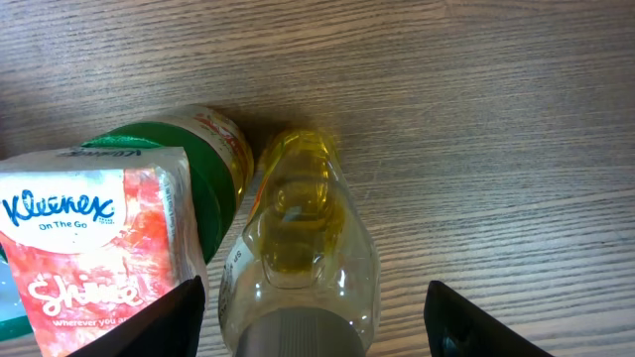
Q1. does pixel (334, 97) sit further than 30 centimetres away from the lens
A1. Nope

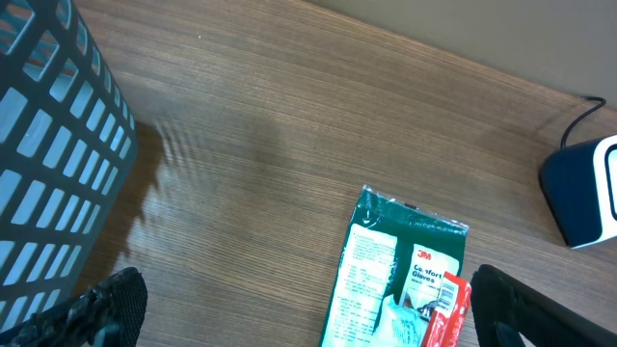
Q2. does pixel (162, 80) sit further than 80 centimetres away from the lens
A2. Nope

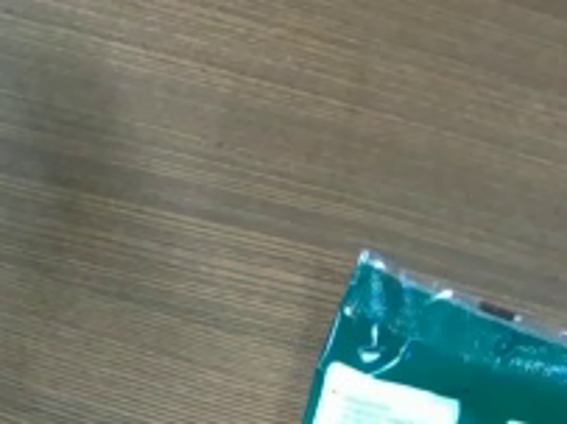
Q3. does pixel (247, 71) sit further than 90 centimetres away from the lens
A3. Nope

